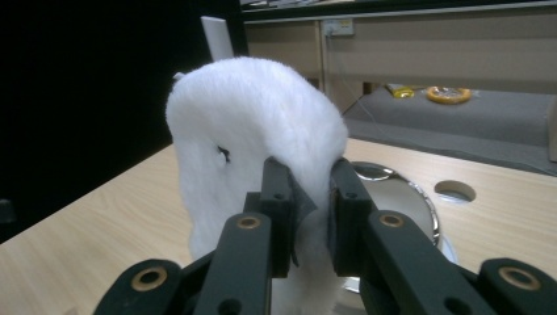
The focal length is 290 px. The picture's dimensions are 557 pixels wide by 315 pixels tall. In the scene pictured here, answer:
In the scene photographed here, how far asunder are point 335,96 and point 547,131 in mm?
1172

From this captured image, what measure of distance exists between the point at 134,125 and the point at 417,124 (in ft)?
5.402

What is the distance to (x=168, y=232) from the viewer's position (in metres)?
0.406

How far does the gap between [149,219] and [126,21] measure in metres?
0.711

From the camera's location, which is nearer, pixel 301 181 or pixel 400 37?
pixel 301 181

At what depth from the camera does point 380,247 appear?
64mm

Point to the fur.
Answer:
[255,125]

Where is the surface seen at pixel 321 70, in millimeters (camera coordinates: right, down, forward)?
(267, -540, 1766)

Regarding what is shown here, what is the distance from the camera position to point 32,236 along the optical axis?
0.444m

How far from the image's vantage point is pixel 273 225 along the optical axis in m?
0.075

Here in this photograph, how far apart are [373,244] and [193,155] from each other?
0.098 m

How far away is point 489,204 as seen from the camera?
36.3cm

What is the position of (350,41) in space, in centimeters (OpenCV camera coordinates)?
(40.0, -64.4, 158.0)

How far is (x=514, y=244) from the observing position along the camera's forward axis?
1.018 ft

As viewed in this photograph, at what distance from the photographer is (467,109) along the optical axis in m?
1.899

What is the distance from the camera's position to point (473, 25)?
1238 mm

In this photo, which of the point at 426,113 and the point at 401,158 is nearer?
the point at 401,158

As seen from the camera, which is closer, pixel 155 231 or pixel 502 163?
pixel 155 231
